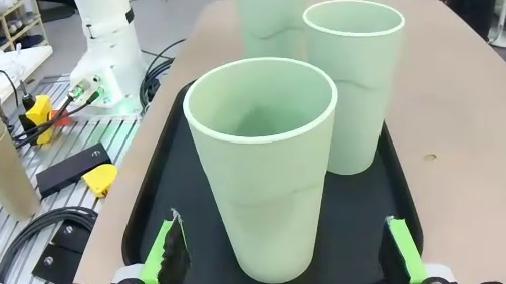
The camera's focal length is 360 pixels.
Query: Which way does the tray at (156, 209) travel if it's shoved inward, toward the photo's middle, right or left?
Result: right
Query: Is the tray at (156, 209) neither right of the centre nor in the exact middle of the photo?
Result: yes
